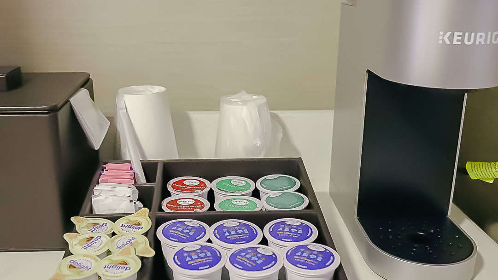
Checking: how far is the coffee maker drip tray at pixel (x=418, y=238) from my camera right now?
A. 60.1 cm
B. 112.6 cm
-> A
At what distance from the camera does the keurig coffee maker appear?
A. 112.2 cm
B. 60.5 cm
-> B
